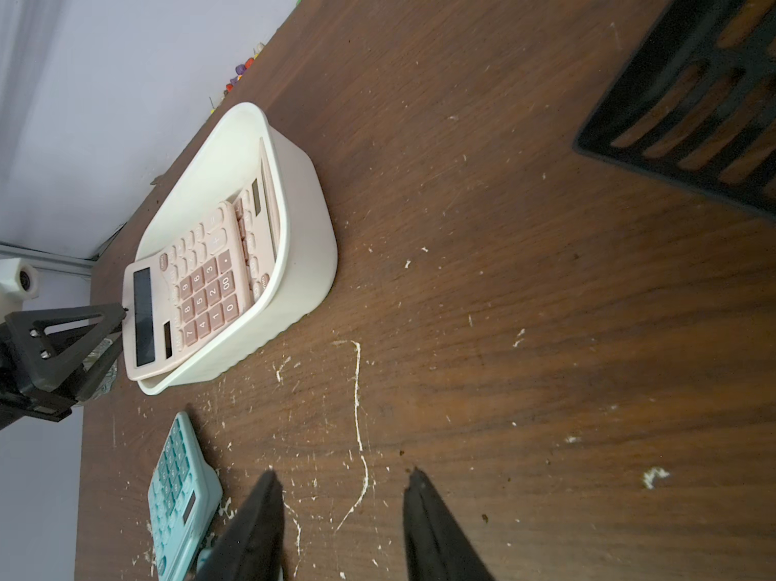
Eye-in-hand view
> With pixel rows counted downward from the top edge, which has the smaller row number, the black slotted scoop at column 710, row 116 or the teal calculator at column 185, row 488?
the black slotted scoop
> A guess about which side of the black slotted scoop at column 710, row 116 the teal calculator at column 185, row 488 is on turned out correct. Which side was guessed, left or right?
left
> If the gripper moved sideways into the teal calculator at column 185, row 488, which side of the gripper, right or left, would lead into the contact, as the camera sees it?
left
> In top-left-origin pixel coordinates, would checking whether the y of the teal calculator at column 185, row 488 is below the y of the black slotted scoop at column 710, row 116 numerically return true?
no
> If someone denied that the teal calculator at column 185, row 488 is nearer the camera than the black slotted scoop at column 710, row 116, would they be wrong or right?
right
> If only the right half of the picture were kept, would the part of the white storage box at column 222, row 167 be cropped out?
yes
